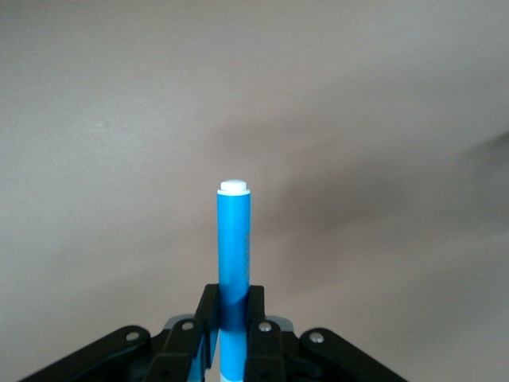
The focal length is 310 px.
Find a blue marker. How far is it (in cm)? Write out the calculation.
Position in the image: (234, 195)
Edge pixels: (219, 280), (248, 280)
Size in pixels = 248 − 219 = 29 px
Real size ≈ 1.4 cm
Depth = focal length × real size ÷ size in pixels = 310 × 1.4 ÷ 29 = 15.0 cm
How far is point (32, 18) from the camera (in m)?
0.24
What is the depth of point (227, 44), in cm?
25.1
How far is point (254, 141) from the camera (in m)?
0.27
